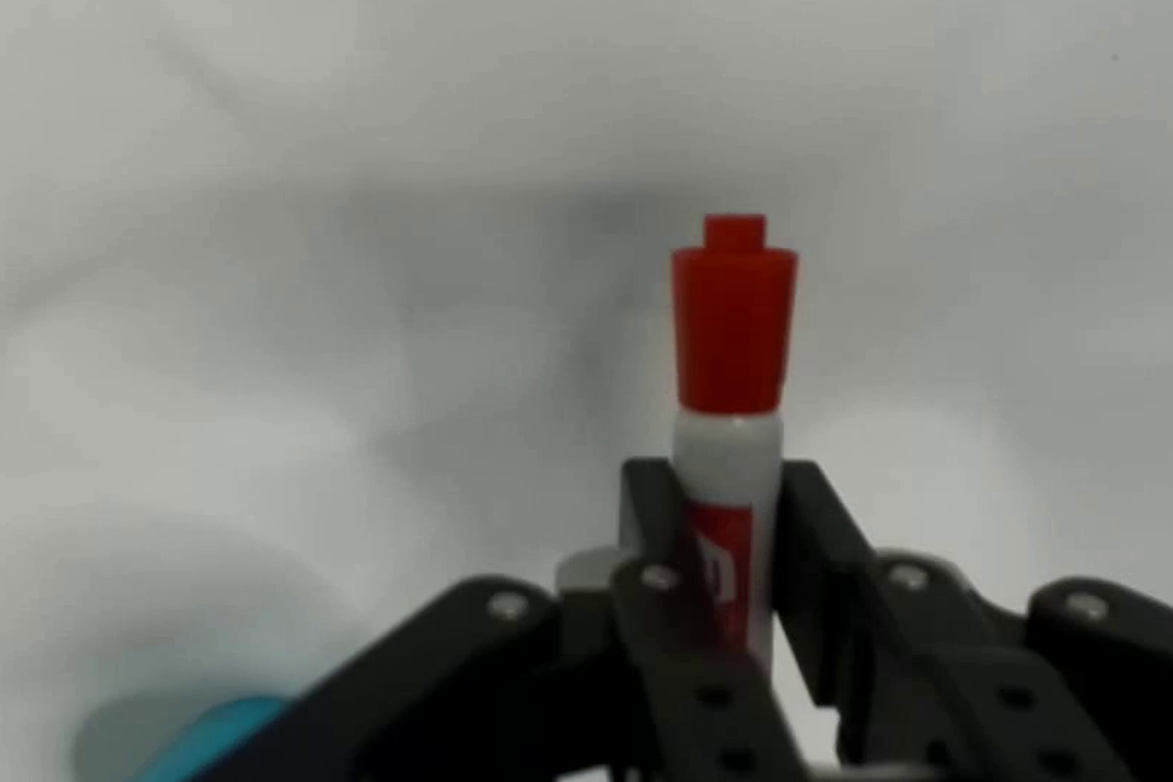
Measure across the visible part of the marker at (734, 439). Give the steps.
Actual size: about 1.6 cm
Endpoints: (674, 435), (782, 443)
Size in the image = sqrt((782 - 674)^2 + (443 - 435)^2) = 108 px
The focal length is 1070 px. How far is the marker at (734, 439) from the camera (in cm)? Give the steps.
Depth = focal length * actual size / size in the image = 1070 * 1.6 / 108 = 15.9 cm
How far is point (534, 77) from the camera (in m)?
0.244
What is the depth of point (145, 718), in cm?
29.3
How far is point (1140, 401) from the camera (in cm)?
25.0
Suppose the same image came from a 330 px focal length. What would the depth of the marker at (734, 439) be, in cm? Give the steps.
Depth = focal length * actual size / size in the image = 330 * 1.6 / 108 = 4.9 cm
